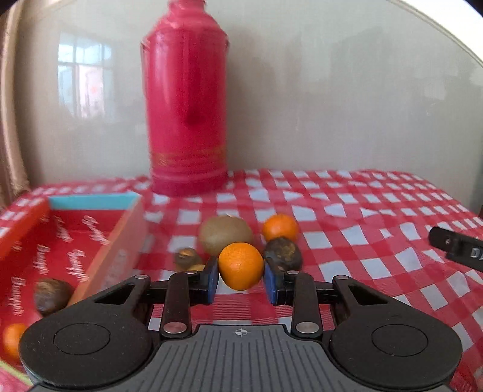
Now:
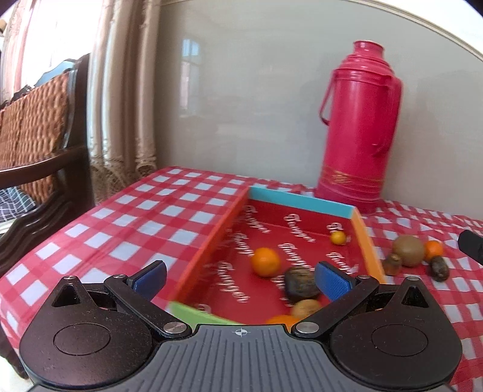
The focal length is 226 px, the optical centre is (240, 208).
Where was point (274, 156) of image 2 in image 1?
[118, 152]
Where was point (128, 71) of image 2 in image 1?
out of view
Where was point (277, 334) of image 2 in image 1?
on the gripper
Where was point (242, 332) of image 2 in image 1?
on the gripper
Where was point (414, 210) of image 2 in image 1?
[289, 175]
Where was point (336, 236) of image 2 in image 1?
hidden
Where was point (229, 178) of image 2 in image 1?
[76, 186]
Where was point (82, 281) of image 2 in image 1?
out of view
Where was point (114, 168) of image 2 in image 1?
out of view
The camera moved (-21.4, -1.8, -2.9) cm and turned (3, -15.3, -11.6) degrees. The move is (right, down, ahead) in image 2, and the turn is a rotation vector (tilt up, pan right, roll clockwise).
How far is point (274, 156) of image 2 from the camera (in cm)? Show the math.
In image 1: (118, 152)
Lens distortion: too large to triangulate
Depth by eye ≈ 56.4 cm
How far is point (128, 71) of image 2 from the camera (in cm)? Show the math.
In image 1: out of view, so can't triangulate
Depth by eye ≈ 46.9 cm
